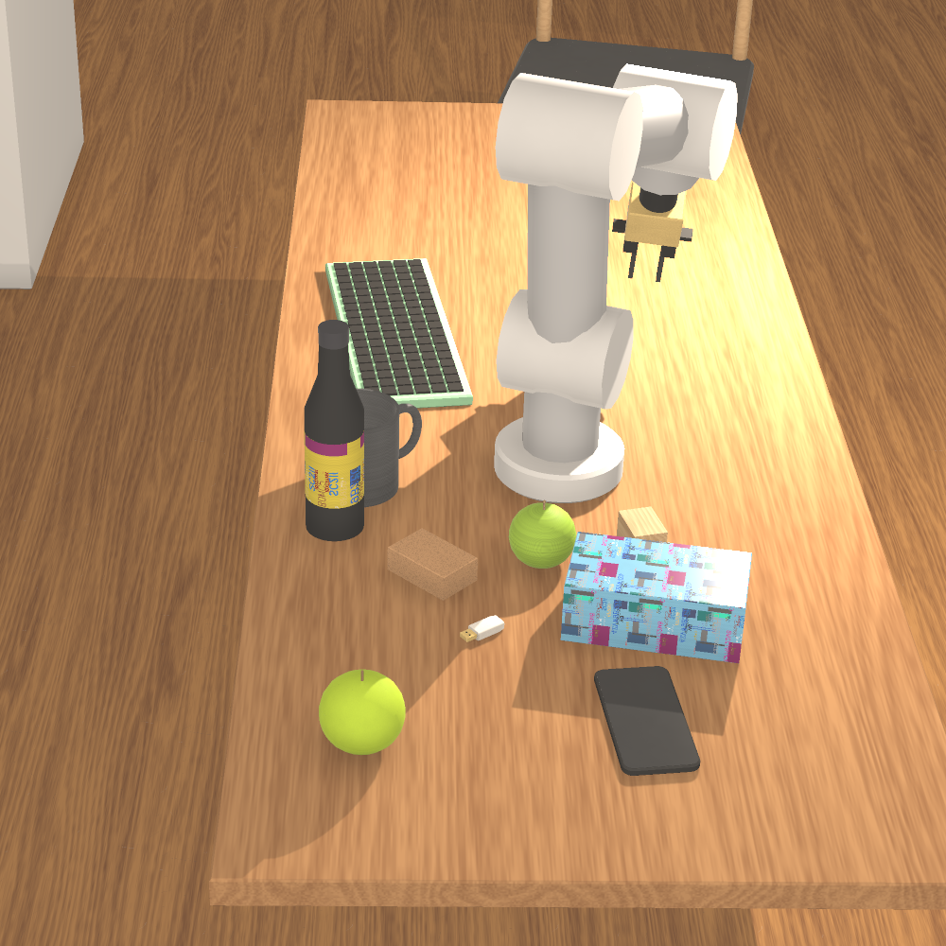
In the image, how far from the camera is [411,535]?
6.740 feet

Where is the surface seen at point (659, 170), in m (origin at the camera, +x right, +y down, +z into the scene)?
(0.200, -0.323, 2.193)

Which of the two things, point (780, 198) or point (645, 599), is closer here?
point (645, 599)

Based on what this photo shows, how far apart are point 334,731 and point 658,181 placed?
75.9cm

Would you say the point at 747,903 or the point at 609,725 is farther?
the point at 609,725

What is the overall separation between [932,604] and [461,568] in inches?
55.01

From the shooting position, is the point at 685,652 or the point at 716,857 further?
the point at 685,652

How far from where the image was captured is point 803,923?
2.592 meters

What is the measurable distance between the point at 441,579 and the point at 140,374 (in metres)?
1.862

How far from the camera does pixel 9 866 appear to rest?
2.639 metres

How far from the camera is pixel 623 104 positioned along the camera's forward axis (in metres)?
1.935

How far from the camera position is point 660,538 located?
81.13 inches

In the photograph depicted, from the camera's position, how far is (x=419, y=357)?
239.6 centimetres

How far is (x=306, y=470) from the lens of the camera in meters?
2.071

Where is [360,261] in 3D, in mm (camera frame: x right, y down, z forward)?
(-143, -269, 2613)

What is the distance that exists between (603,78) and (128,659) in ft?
4.873

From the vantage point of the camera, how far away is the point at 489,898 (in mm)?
1685
